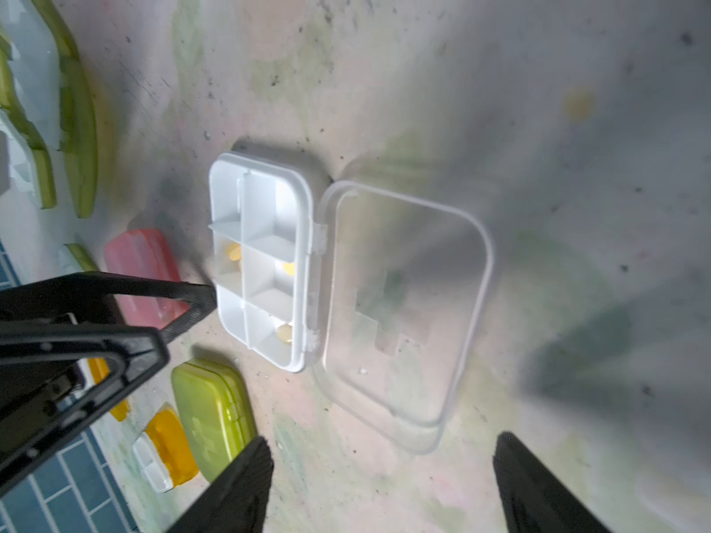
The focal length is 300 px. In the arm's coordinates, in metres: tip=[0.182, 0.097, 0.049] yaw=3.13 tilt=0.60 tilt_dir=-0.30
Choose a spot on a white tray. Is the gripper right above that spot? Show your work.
White tray: at (263, 268)
Going straight down, the gripper lands at: (430, 376)
Gap right in the image ≈ -0.090 m
Gap up in the image ≈ 0.033 m
Image right, in the arm's axes = (cos(yaw), sin(yaw)) = (cos(3.13), sin(3.13)) = (-1.000, 0.012)
Image up, in the arm's axes = (-sin(yaw), cos(yaw)) = (-0.012, -1.000)
Move = gap right × image right + gap up × image up = -0.090 × (-1.000, 0.012) + 0.033 × (-0.012, -1.000) = (0.090, -0.034) m
Goal = tip + move = (0.182, 0.097) + (0.090, -0.034) = (0.272, 0.063) m
Length of the move = √(0.090² + (-0.034)²) = 0.096 m
Lined up (within 0.02 m)? 0.096 ≥ 0.02, so no
